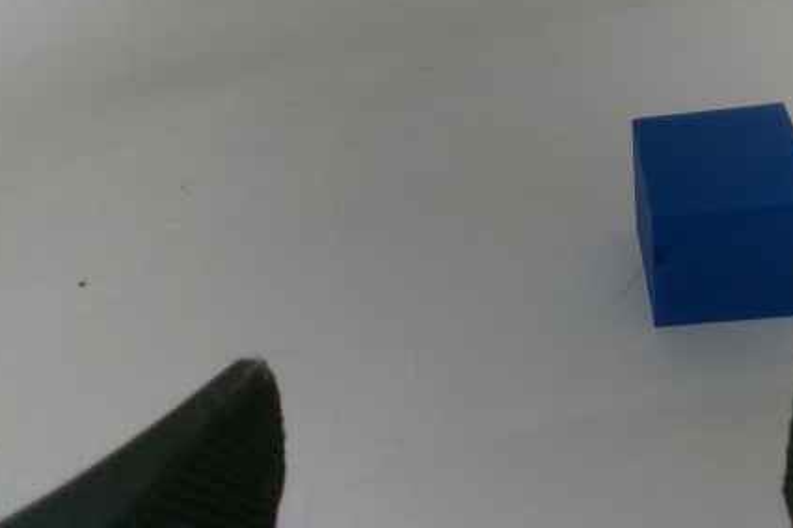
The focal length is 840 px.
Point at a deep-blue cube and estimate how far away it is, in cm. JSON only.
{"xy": [726, 212], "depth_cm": 24.8}
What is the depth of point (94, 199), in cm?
38.3
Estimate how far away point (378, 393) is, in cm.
27.8
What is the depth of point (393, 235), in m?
0.337
